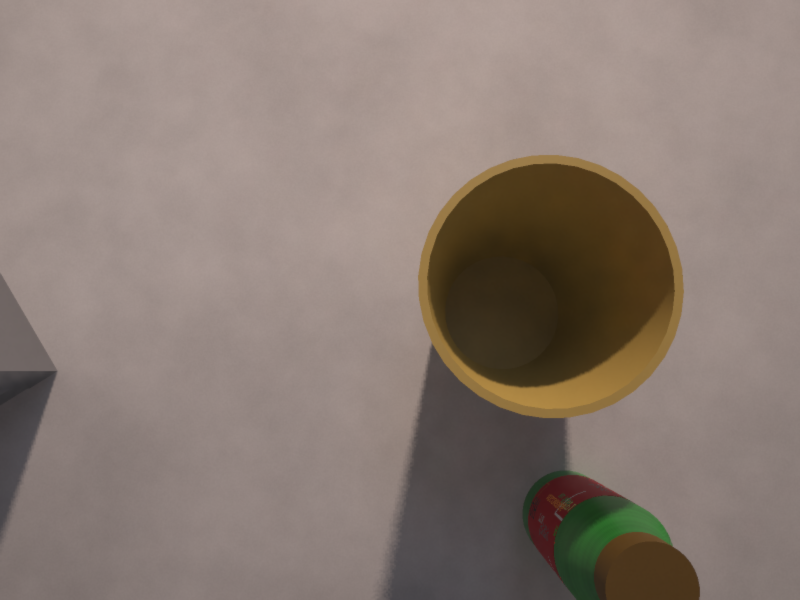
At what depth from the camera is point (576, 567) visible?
243 millimetres

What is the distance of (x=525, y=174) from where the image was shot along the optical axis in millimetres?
239

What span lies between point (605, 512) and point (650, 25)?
25.1 centimetres

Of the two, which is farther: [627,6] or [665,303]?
[627,6]

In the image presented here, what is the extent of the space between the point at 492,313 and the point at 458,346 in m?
0.023

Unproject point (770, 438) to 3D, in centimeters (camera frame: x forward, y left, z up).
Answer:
(33.5, -18.1, -6.8)

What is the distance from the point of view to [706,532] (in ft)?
1.083

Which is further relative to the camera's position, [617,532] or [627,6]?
[627,6]

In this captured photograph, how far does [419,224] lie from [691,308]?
14.2 centimetres

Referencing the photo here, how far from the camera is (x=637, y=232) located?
0.242m

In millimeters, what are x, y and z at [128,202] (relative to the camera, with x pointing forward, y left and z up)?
(347, 137, 49)

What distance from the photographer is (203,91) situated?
35.3 centimetres

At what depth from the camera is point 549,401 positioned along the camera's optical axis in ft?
0.777

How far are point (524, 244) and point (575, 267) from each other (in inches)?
1.07

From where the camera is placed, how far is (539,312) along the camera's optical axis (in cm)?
33.7

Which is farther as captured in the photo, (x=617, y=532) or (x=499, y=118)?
(x=499, y=118)

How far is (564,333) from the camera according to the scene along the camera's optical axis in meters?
0.322
